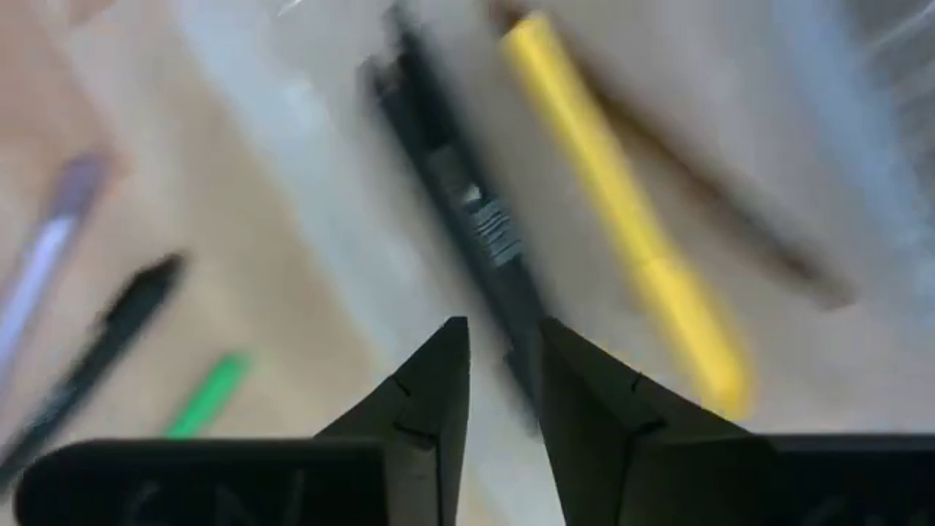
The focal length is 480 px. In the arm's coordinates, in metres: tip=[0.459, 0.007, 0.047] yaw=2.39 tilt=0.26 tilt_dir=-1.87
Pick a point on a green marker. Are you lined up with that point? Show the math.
Green marker: at (209, 399)
Where the gripper would land: (518, 297)
Error right in the image ≈ -0.107 m
Error up in the image ≈ -0.037 m
Image right, in the arm's axes = (cos(yaw), sin(yaw)) = (cos(2.39), sin(2.39)) = (-0.731, 0.683)
Image up, in the arm's axes = (-sin(yaw), cos(yaw)) = (-0.683, -0.731)
Move = error right × image right + error up × image up = -0.107 × (-0.731, 0.683) + (-0.037) × (-0.683, -0.731) = (0.103, -0.046) m
Target = tip + move = (0.459, 0.007) + (0.103, -0.046) = (0.562, -0.039) m
Distance to move = √(0.103² + (-0.046)²) = 0.113 m
Lined up (within 0.02 m)? 0.113 ≥ 0.02, so no
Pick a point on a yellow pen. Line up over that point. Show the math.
Yellow pen: at (693, 326)
Where the gripper would land: (518, 297)
Error right in the image ≈ 0.058 m
Error up in the image ≈ -0.008 m
Image right, in the arm's axes = (cos(yaw), sin(yaw)) = (cos(2.39), sin(2.39)) = (-0.731, 0.683)
Image up, in the arm's axes = (-sin(yaw), cos(yaw)) = (-0.683, -0.731)
Move = error right × image right + error up × image up = 0.058 × (-0.731, 0.683) + (-0.008) × (-0.683, -0.731) = (-0.037, 0.045) m
Target = tip + move = (0.459, 0.007) + (-0.037, 0.045) = (0.422, 0.052) m
Distance to move = √((-0.037)² + 0.045²) = 0.058 m
Lined up already (within 0.02 m)? 0.058 ≥ 0.02, so no
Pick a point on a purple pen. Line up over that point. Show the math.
Purple pen: at (85, 168)
Where the gripper would land: (518, 297)
Error right in the image ≈ -0.154 m
Error up in the image ≈ 0.043 m
Image right, in the arm's axes = (cos(yaw), sin(yaw)) = (cos(2.39), sin(2.39)) = (-0.731, 0.683)
Image up, in the arm's axes = (-sin(yaw), cos(yaw)) = (-0.683, -0.731)
Move = error right × image right + error up × image up = -0.154 × (-0.731, 0.683) + 0.043 × (-0.683, -0.731) = (0.083, -0.137) m
Target = tip + move = (0.459, 0.007) + (0.083, -0.137) = (0.542, -0.130) m
Distance to move = √(0.083² + (-0.137)²) = 0.160 m
Lined up already (within 0.02 m)? 0.160 ≥ 0.02, so no
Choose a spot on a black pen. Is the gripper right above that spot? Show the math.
Black pen: at (135, 307)
Where the gripper would land: (518, 297)
Error right in the image ≈ -0.130 m
Error up in the image ≈ -0.004 m
Image right, in the arm's axes = (cos(yaw), sin(yaw)) = (cos(2.39), sin(2.39)) = (-0.731, 0.683)
Image up, in the arm's axes = (-sin(yaw), cos(yaw)) = (-0.683, -0.731)
Move = error right × image right + error up × image up = -0.130 × (-0.731, 0.683) + (-0.004) × (-0.683, -0.731) = (0.098, -0.086) m
Target = tip + move = (0.459, 0.007) + (0.098, -0.086) = (0.557, -0.079) m
Distance to move = √(0.098² + (-0.086)²) = 0.130 m
Lined up (within 0.02 m)? 0.130 ≥ 0.02, so no
